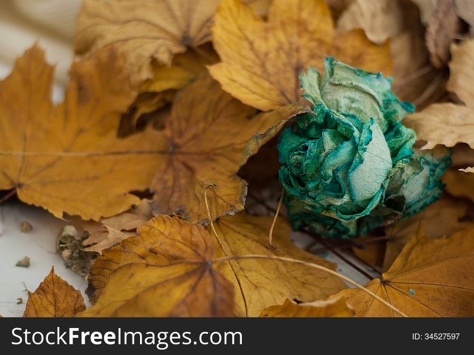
[request] 0.4 inches wide hole, the orange leaf at (54, 299) pass or not
Yes or no?
[reply] No
[request] 1.1 inches wide hole, the small dried debris at (75, 250) pass or not
Yes or no?
[reply] Yes
[request] What distance is the curved dry stem at (316, 267) from the camera at?
[reply] 10.3 inches
[request] Sanity check: how long is the small dried debris at (75, 250) really?
[reply] 0.9 inches
[request] Tell me how far into the scene the small dried debris at (75, 250) sits, measured from the camera.
[reply] 11.4 inches
[request] If you measured straight from the orange leaf at (54, 299) to the small dried debris at (75, 250) with a ruler, what would you get?
[reply] 1.3 inches
